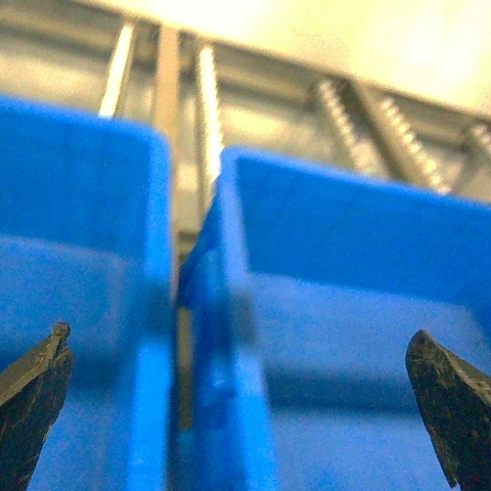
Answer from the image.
(1) Would you say the blue box at 18,215 is left or right of the gripper?
Solution: Left.
(2) How far must I push the gripper forward so the fingertips line up with the blue box at 18,215?
Solution: 27.4 cm.
